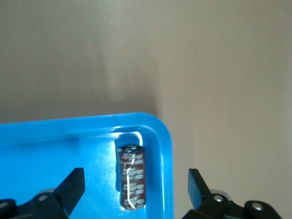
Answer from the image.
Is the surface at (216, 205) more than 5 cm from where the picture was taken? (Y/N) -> Y.
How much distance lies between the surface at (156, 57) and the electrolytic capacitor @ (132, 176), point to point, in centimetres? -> A string stretched from the surface at (156, 57) to the electrolytic capacitor @ (132, 176) would measure 12.8 cm.
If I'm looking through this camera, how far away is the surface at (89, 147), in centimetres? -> The surface at (89, 147) has a depth from the camera of 18.6 cm.
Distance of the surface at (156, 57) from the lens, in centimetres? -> In camera coordinates, the surface at (156, 57) has a depth of 19.7 cm.
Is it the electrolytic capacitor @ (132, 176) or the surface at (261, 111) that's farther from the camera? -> Of the electrolytic capacitor @ (132, 176) and the surface at (261, 111), the more remote from the camera is the surface at (261, 111).
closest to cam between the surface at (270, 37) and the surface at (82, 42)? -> Checking the surface at (270, 37) against the surface at (82, 42), the one with less depth is the surface at (82, 42).
